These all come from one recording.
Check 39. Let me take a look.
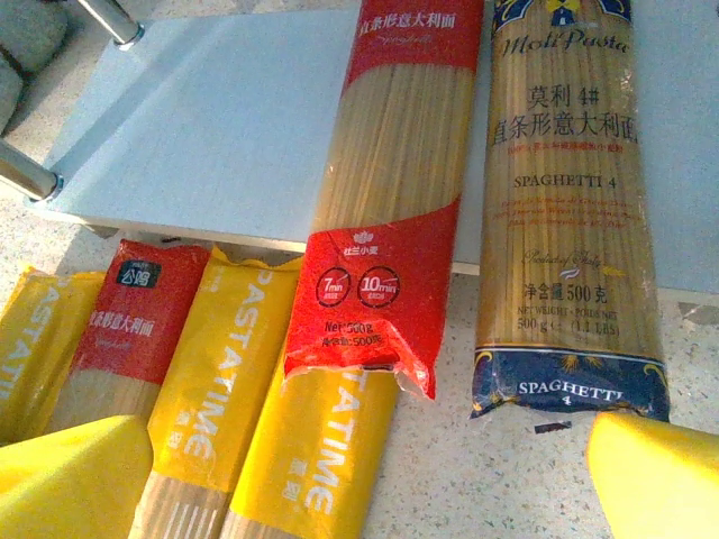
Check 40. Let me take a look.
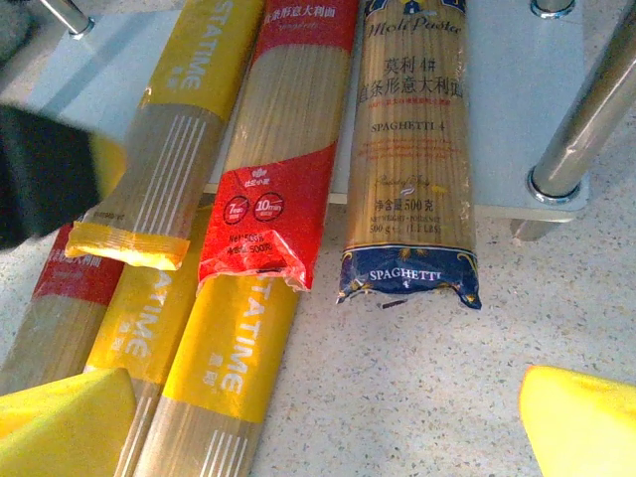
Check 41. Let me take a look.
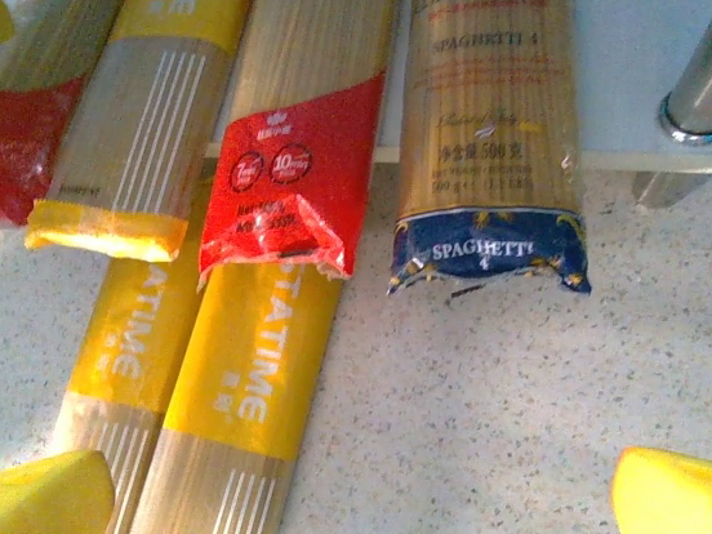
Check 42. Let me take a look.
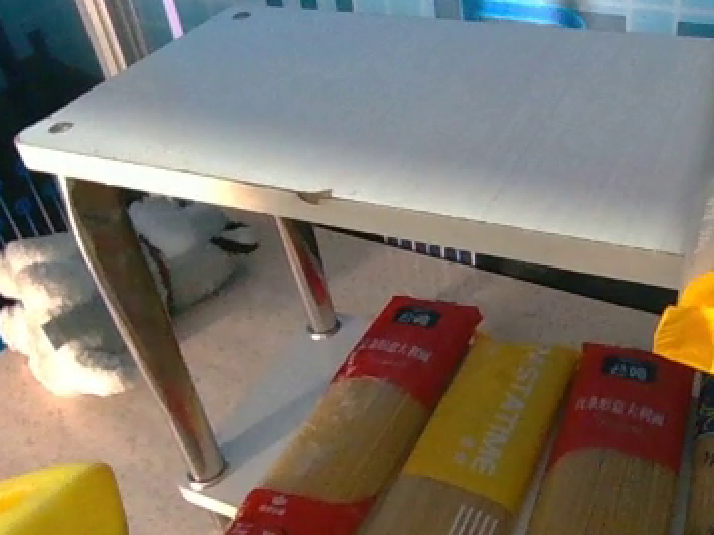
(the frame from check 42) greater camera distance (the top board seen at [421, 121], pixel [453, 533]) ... pixel [453, 533]
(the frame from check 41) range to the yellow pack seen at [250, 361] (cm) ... 27.9
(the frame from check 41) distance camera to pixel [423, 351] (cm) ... 28.1
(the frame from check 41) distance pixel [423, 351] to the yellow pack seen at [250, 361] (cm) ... 9.6
